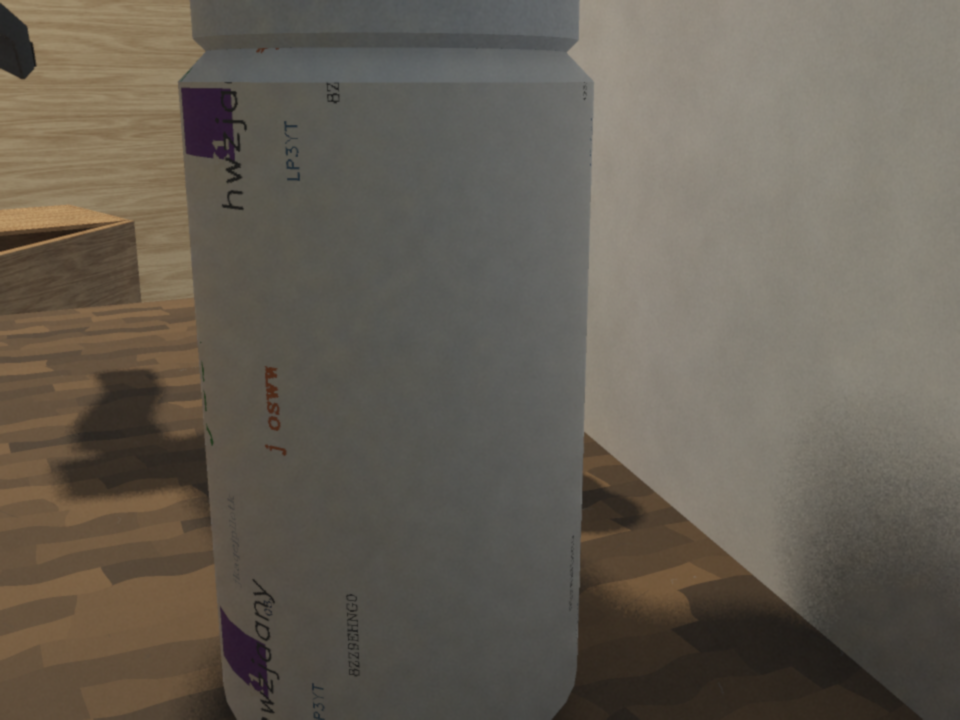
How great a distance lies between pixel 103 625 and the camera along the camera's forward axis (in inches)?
9.36

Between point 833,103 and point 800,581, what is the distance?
11.0 centimetres

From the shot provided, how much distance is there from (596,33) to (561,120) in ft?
0.603

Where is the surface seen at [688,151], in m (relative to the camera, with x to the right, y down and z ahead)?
(0.057, -0.057, 0.278)

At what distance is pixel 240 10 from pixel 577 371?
82 mm

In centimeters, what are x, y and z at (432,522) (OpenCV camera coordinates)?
(-0.8, 2.7, 16.6)

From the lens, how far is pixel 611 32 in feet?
1.051

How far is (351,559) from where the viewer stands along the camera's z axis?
0.168m

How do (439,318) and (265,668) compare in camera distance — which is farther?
(265,668)

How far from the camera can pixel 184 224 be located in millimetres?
3624

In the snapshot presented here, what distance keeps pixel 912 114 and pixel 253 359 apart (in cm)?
13.1

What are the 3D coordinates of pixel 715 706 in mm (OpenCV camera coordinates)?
(48, 71, 207)

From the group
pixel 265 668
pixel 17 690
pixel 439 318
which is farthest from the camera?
pixel 17 690

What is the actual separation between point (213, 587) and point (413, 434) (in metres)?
0.118

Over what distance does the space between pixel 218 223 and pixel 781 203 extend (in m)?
0.135

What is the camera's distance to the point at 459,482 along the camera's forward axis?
0.166 metres

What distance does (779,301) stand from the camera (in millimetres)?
241

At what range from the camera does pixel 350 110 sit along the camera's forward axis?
0.148 metres

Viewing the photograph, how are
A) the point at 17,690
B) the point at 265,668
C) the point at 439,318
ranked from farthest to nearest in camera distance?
the point at 17,690 > the point at 265,668 > the point at 439,318

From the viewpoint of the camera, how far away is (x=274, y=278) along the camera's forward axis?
0.158 metres

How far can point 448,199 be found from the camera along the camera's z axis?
0.503 feet

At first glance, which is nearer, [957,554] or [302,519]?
[302,519]

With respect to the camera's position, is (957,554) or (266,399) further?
(957,554)
